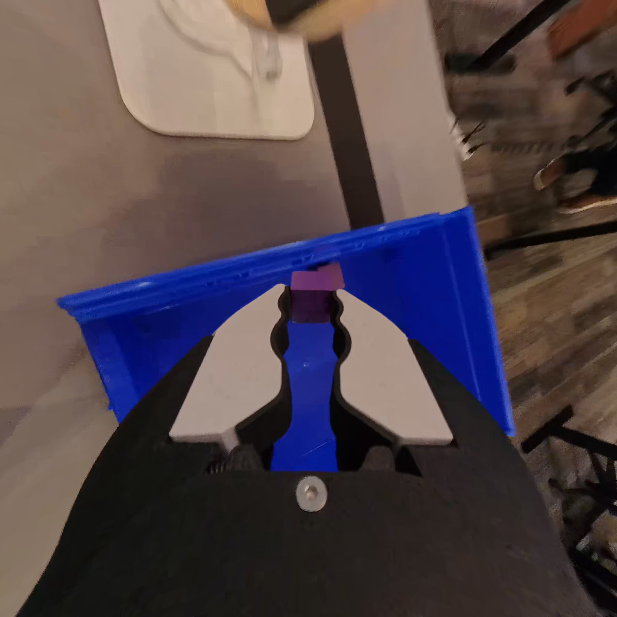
At what distance from the camera does the surface at 396,15 appear in millimeters? Answer in JSON. -> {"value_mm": 312}
What's the camera-distance offset of the surface at 576,411 beyond the surface at 241,573 in millimeters? Answer in JSON. -> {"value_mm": 1907}
Tell me the distance from the viewpoint to the surface at 504,253. Measure in millimeters. Answer in JSON. -> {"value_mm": 1593}
Need the closer of the surface at 304,59 and the surface at 455,538 to the camera. Answer in JSON. -> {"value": "surface at 455,538"}
What's the depth of the surface at 450,106 in this frame in millimeters? Answer in JSON. -> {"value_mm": 1420}
How far apart, point to point, are the surface at 455,538 and the surface at 304,59 in millimeters? Answer in JSON. -> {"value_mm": 366}
Taking depth into account, what's the distance between the surface at 241,573 and the surface at 504,253 in millimeters? Answer in JSON. -> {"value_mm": 1991}
